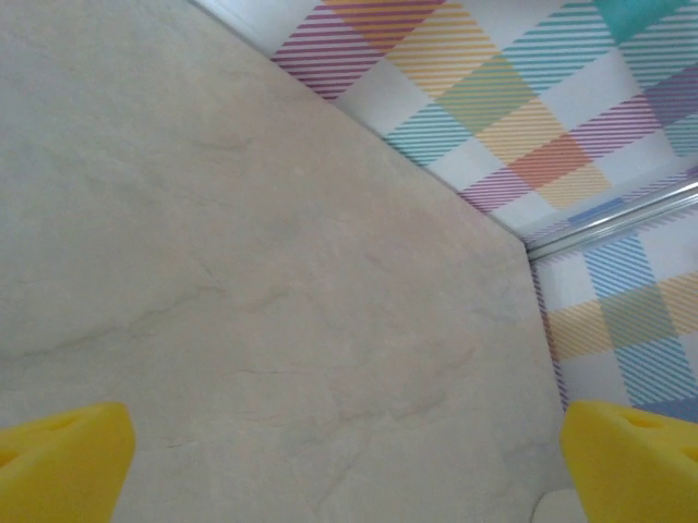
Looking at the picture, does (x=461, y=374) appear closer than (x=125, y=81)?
No

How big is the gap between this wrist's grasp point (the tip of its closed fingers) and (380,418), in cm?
29.3

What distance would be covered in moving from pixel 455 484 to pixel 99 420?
401 millimetres

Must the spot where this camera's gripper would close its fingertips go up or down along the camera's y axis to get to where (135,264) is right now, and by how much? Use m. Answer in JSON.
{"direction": "up", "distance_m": 0.034}

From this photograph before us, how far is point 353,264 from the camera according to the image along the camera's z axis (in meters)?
0.416

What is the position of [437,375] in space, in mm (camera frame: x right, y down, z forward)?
(100, 118, 448)

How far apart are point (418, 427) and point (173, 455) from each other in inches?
9.12

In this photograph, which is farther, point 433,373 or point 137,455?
point 433,373

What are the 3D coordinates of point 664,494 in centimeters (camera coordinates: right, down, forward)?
(5.0, 3.6, 6.6)

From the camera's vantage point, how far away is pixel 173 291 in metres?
0.278

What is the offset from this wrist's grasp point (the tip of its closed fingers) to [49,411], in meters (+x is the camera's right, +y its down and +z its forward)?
(-0.146, 0.038, 0.117)

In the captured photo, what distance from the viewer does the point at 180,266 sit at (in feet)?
0.944

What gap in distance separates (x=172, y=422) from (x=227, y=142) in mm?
222

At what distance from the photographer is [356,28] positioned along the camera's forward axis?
42.3 cm

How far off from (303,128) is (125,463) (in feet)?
1.285

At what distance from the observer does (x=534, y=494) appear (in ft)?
1.635

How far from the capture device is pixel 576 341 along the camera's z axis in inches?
28.68

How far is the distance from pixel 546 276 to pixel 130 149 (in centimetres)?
74.0

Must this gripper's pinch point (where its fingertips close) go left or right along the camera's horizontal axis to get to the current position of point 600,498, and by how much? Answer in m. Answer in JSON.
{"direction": "right", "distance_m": 0.049}

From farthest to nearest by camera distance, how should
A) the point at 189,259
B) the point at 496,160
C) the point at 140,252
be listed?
the point at 496,160 > the point at 189,259 > the point at 140,252

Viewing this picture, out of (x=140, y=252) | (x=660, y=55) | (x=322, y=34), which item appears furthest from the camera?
(x=660, y=55)

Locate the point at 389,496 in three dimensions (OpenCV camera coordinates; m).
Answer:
(0.038, 0.188, 0.343)

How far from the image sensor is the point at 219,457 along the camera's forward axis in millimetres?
260

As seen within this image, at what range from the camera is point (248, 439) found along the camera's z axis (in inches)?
10.90

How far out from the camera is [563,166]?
616 mm

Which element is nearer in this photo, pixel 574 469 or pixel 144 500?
pixel 574 469

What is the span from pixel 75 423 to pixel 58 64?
28.9 cm
